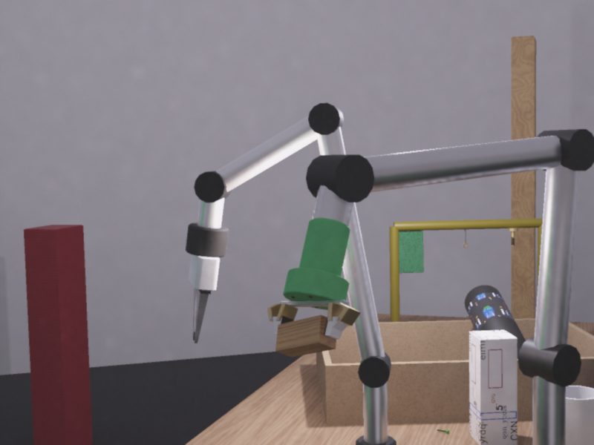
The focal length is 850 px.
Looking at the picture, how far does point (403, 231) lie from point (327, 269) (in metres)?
1.040

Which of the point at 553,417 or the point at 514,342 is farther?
the point at 514,342

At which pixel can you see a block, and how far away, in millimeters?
[304,337], 1100 millimeters

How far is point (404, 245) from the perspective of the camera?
6.985ft

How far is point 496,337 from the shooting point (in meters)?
1.519

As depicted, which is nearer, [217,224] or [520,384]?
[217,224]

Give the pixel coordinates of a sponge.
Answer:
(411, 251)

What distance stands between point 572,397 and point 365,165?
2.304ft

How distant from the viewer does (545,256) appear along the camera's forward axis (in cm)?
135.5

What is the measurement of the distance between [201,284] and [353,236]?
0.271 meters

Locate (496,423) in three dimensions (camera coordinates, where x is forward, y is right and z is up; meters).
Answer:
(1.518, 0.358, -0.362)

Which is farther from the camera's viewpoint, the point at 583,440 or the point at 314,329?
the point at 583,440

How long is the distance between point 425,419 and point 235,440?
14.87 inches

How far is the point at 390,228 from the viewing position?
211.7cm

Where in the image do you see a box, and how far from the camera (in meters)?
(493, 387), 1.512 meters

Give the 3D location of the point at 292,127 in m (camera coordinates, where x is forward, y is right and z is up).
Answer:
(1.431, -0.008, 0.162)

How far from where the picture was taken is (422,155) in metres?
1.225

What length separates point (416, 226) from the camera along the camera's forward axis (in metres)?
2.115

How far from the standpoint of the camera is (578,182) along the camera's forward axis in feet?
4.423

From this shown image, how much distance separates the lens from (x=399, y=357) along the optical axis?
2.041 metres
